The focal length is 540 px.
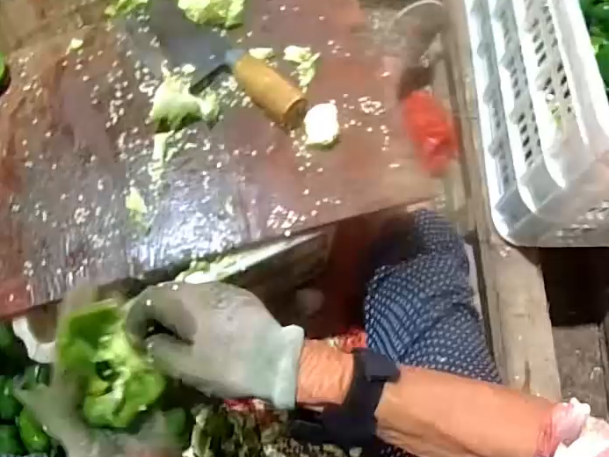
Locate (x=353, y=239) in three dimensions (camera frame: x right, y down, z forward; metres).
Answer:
(0.062, 0.015, 0.687)

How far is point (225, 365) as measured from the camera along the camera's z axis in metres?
0.328

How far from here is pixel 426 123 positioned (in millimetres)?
779

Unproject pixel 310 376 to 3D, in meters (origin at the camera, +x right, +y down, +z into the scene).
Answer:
(0.002, 0.091, 0.330)

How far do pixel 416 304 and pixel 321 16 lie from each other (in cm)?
32.4

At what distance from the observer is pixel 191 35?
0.541m

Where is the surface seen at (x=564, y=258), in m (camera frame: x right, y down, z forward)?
(0.401, 0.047, 0.773)

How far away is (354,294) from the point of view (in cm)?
72.3

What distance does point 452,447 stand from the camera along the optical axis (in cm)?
31.9

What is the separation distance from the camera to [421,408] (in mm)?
318

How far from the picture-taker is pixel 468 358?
513 mm

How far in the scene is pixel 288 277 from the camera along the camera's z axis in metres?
0.637

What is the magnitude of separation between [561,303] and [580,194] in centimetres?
35.5

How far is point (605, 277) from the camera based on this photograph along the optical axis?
2.448 feet
